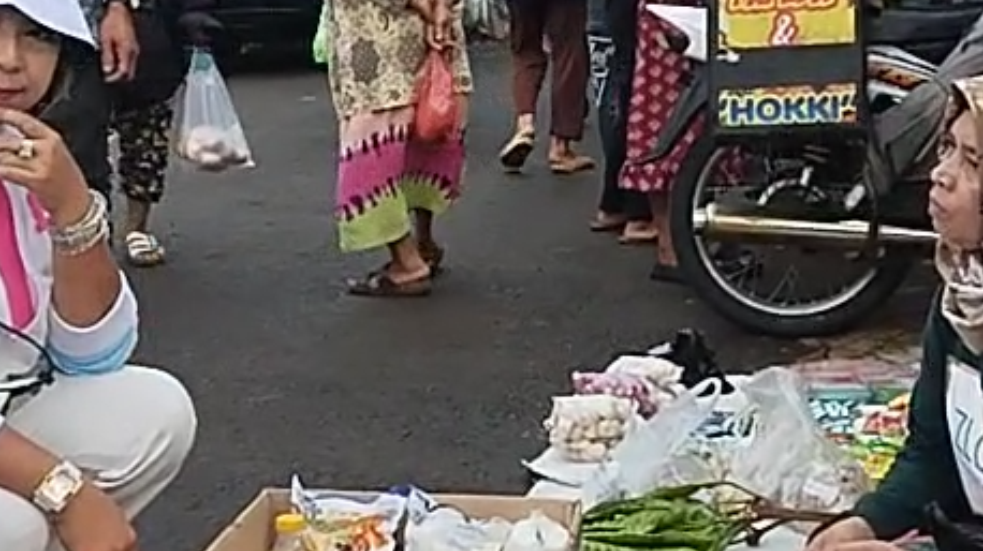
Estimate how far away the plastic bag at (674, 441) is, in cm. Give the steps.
Opposite edges: (587, 505), (743, 399)
Physical size ≈ 41.3 cm
Apparent size = √((743 - 587)² + (505 - 399)²) = 189 px
Focal length ≈ 2290 px
Depth = focal length · physical size / apparent size = 2290 · 41.3 / 189 = 500.4 cm
